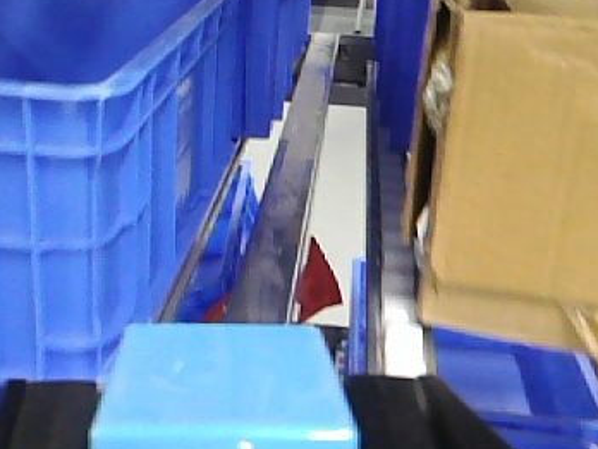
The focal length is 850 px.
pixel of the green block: Green block not found
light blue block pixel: <222, 418>
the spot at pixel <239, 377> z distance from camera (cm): 10.6
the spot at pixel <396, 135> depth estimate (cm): 83.1
